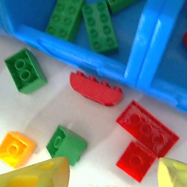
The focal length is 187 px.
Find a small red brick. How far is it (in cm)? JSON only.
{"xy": [136, 161], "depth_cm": 19.7}
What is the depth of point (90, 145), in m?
0.226
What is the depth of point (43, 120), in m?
0.238
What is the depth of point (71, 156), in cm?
20.7
